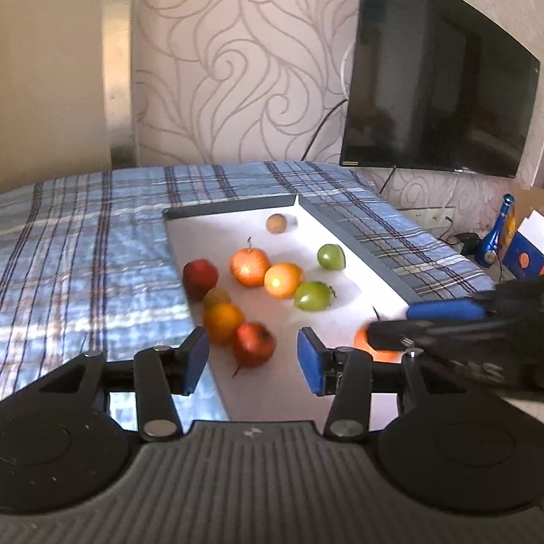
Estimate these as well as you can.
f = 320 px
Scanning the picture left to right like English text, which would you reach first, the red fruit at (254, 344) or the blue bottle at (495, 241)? The red fruit.
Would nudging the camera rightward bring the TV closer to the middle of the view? Yes.
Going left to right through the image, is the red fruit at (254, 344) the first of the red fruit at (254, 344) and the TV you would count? Yes.
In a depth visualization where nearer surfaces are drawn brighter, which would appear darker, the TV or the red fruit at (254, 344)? The TV.
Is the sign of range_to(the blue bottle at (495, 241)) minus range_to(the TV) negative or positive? Positive.
